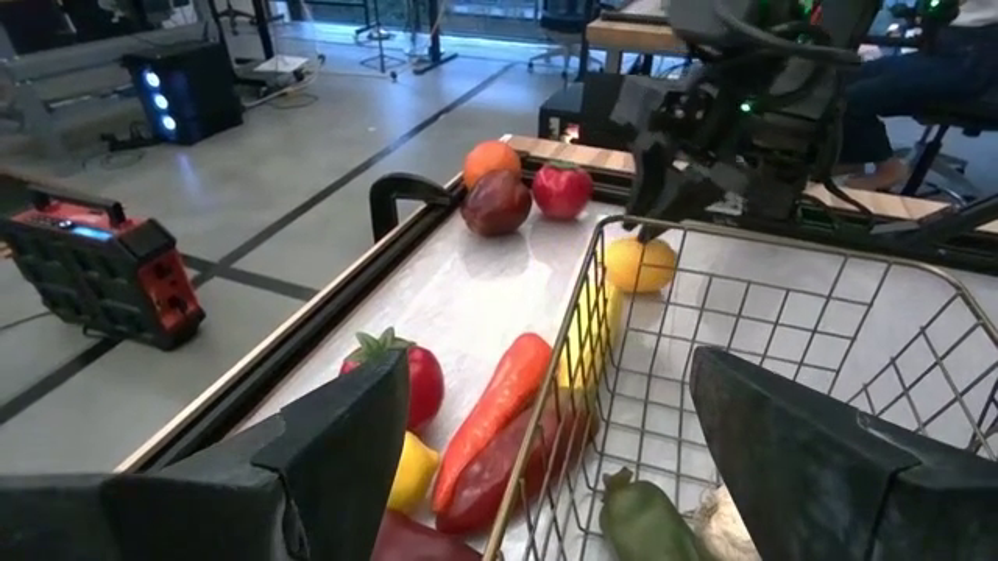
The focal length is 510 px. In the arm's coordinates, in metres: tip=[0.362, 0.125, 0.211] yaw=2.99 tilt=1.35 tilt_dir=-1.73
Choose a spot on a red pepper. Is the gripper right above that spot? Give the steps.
Red pepper: at (498, 407)
Spot straight below the gripper: below the picture
Offset right in the picture: about -0.010 m
Offset up in the picture: about 0.158 m
Picture right, in the arm's axes = (cos(yaw), sin(yaw)) = (cos(2.99), sin(2.99)) = (-0.989, 0.151)
Picture up, in the arm's axes = (-sin(yaw), cos(yaw)) = (-0.151, -0.989)
Move = offset right * picture right + offset up * picture up = -0.010 * (-0.989, 0.151) + 0.158 * (-0.151, -0.989) = (-0.014, -0.158) m
New position = tip + move = (0.362, 0.125) + (-0.014, -0.158) = (0.348, -0.033) m
Distance to move = sqrt((-0.014)^2 + (-0.158)^2) = 0.159 m
Lined up (within 0.02 m)? 0.159 >= 0.02, so no
